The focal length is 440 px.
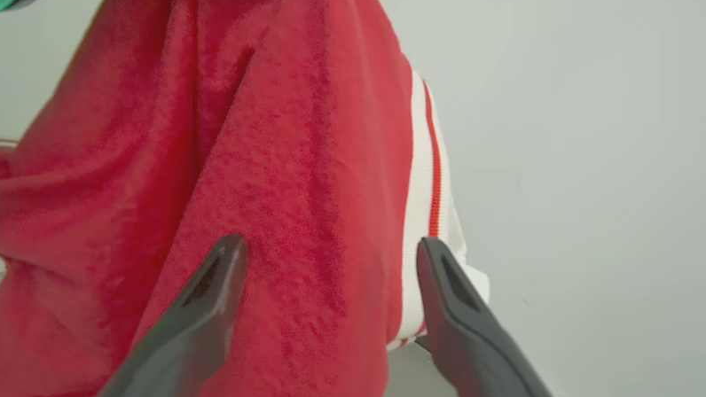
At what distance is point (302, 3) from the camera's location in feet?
0.370

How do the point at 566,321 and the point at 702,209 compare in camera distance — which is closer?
the point at 702,209

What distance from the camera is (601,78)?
0.519 m

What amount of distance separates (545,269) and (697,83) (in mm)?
259

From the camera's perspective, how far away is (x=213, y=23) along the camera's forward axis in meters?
0.117

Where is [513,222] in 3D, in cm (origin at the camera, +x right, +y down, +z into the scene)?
(20.1, 3.0, 54.8)

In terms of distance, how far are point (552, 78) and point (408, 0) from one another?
0.674 ft

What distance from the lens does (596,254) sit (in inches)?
20.55

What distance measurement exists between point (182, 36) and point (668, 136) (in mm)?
538

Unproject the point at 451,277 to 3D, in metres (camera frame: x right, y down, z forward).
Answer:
(0.021, 0.017, 0.091)

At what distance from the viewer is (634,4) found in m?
0.500

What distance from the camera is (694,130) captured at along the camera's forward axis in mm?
468

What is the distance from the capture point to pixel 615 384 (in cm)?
49.9

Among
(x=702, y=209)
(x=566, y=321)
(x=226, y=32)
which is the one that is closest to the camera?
(x=226, y=32)

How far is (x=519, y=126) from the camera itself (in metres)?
0.548

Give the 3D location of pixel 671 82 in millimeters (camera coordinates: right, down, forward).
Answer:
(350, -127, 482)

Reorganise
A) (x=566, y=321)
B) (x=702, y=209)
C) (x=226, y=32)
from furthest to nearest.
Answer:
(x=566, y=321), (x=702, y=209), (x=226, y=32)

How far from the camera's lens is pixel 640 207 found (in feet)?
1.642

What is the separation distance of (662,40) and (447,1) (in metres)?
0.247

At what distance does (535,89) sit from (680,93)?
0.493ft

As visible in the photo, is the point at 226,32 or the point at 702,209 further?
the point at 702,209

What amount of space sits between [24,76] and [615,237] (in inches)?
29.20
